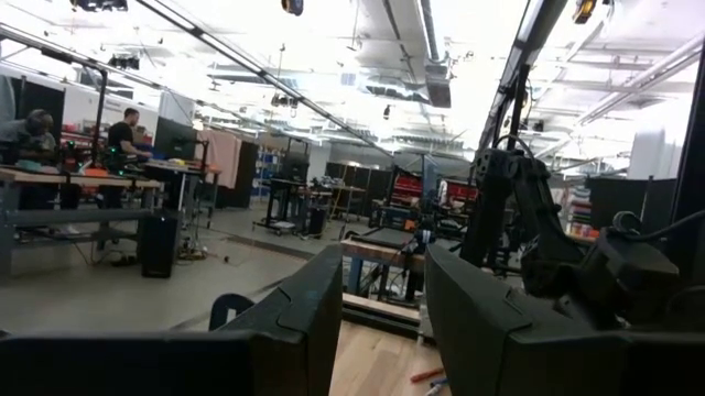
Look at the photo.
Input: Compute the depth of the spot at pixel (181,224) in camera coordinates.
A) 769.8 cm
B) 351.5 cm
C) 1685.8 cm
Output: B
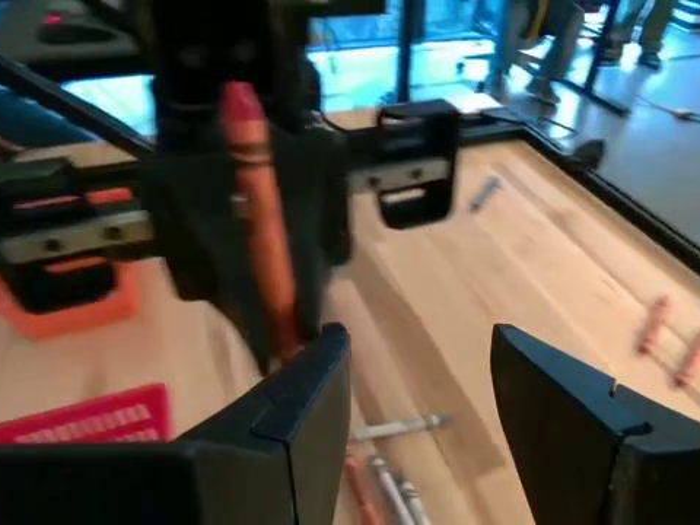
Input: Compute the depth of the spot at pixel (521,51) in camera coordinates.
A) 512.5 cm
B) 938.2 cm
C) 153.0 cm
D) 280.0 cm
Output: D
